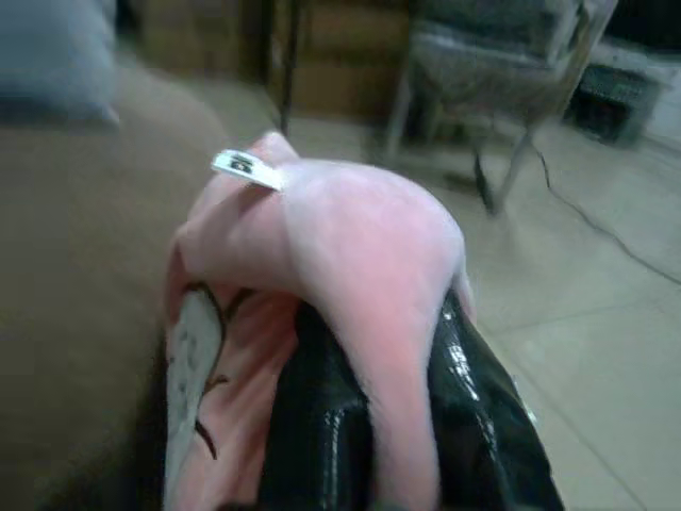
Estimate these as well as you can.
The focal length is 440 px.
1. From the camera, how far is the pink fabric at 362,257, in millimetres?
68 mm.
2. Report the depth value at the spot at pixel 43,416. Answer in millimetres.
183 mm.
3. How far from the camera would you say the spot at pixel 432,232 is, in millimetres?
75 mm.
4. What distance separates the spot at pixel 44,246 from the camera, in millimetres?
227 mm.
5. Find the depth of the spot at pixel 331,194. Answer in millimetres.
78 mm.
